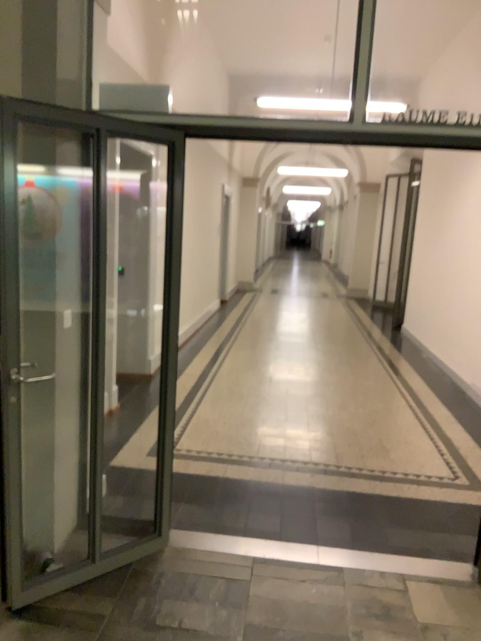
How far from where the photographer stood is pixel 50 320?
8.21 ft

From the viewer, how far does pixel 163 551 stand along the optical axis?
2.76 metres

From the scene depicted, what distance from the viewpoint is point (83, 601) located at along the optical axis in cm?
239

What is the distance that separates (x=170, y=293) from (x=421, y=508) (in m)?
2.09

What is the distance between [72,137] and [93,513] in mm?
1725

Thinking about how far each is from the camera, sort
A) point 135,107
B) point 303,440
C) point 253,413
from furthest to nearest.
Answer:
point 253,413, point 303,440, point 135,107

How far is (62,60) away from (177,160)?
691 mm

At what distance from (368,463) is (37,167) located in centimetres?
300

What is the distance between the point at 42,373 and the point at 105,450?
1011mm

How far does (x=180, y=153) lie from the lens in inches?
98.0

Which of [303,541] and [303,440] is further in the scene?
[303,440]

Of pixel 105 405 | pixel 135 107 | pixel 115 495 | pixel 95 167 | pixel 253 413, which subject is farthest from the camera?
pixel 253 413

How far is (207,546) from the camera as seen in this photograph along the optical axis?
2.83m

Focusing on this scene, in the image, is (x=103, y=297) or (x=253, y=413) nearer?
(x=103, y=297)

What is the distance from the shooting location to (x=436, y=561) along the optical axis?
2.80 meters

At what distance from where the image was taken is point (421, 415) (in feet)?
16.1

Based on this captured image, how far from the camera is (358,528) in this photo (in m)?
3.08

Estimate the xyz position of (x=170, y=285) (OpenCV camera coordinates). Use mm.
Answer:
(-338, -137, 2631)

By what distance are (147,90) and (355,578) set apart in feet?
8.78

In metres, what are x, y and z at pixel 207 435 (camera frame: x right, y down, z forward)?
(-0.25, 0.97, 4.28)

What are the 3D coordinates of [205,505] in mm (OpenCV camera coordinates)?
(-204, 1153, 3227)

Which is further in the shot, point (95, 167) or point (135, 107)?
point (135, 107)

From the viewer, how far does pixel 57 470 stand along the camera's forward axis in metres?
2.67
